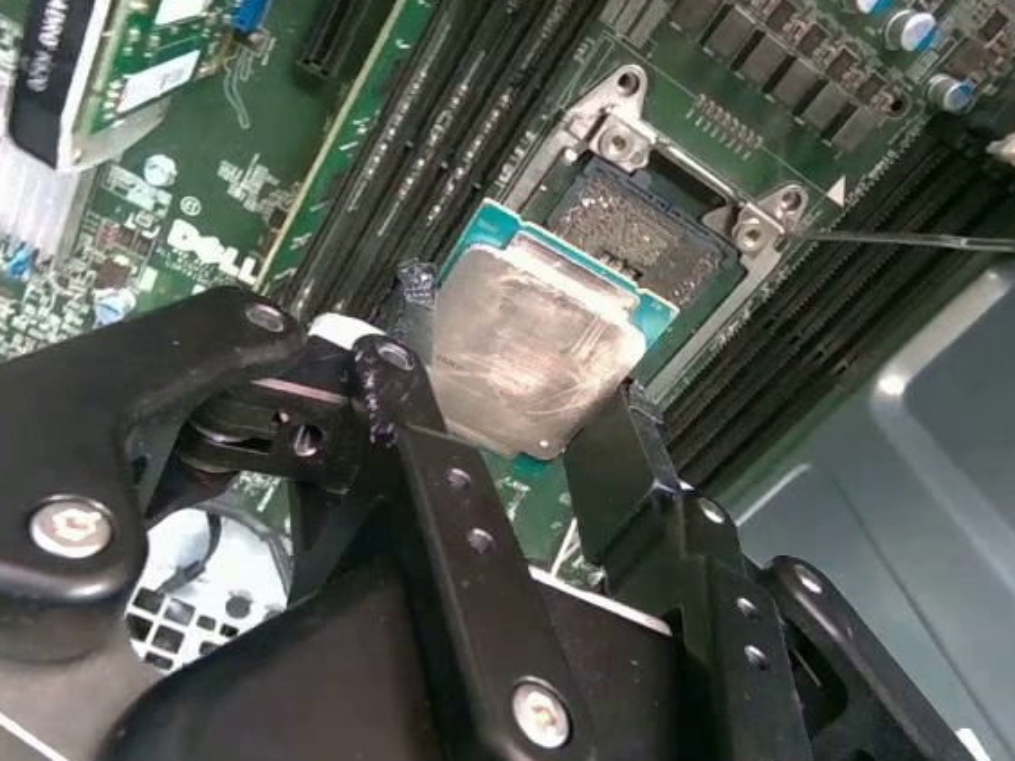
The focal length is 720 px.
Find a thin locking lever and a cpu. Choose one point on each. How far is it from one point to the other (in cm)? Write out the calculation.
Thin locking lever: pixel (922, 240), depth ≈ 15.4 cm
Cpu: pixel (534, 348), depth ≈ 14.3 cm
Difference across the image ≈ 8.9 cm
Depth difference = 15.4 - 14.3 = 1.1 cm
Distance = sqrt(difference across the image^2 + depth difference^2) = sqrt(8.9^2 + 1.1^2) = 9.0 cm
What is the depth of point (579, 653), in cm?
8.0
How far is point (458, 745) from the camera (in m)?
0.060
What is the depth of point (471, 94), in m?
0.178
